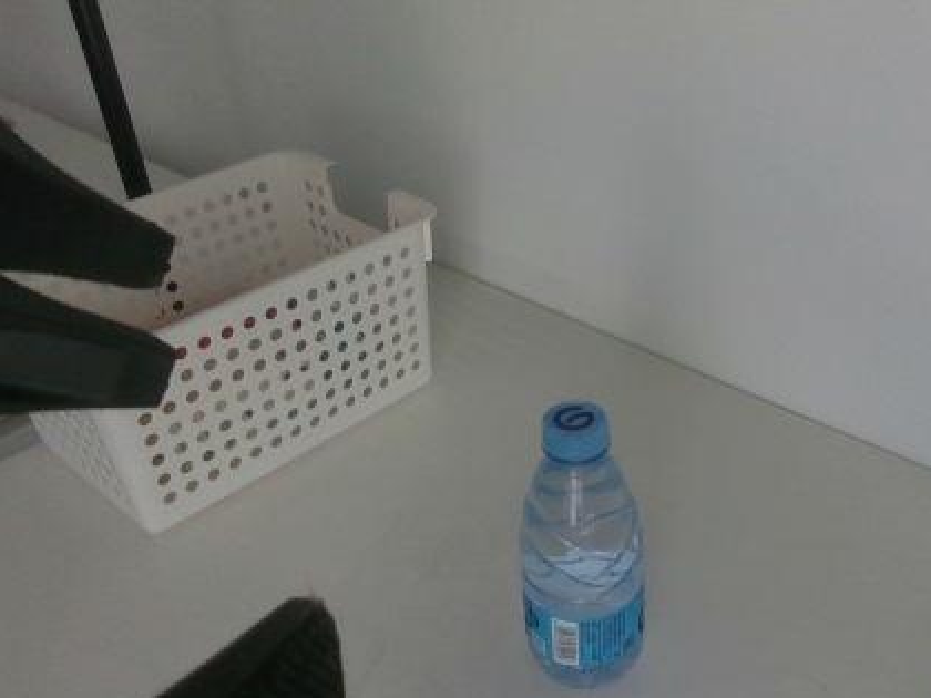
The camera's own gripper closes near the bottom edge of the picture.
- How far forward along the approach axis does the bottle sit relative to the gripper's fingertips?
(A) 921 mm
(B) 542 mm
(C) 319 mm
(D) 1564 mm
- C
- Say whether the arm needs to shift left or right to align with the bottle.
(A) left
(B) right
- A
